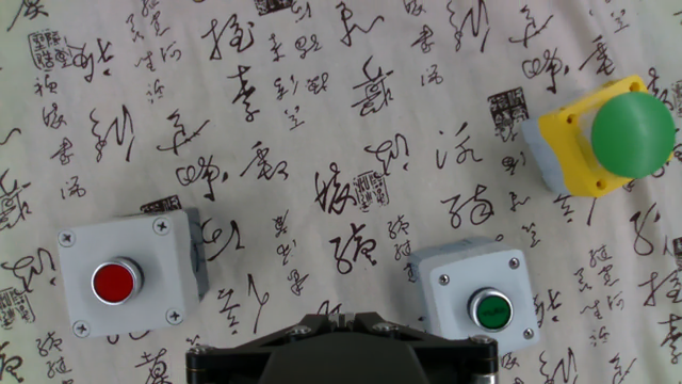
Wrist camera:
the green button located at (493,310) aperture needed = 24 millimeters
